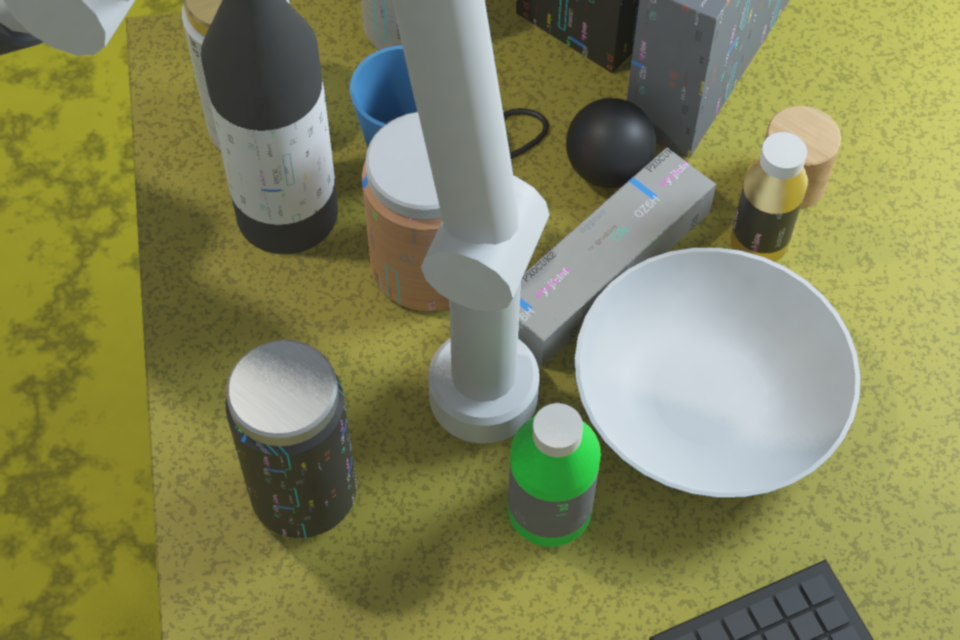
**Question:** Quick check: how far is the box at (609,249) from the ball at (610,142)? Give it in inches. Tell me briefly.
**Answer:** ~3.2 inches

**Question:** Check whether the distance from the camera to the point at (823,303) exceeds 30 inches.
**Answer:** Yes.

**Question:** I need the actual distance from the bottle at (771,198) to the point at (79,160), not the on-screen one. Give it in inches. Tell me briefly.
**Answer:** approx 47.7 inches

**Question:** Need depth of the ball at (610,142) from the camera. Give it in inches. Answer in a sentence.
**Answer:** Its depth is about 46.5 inches.

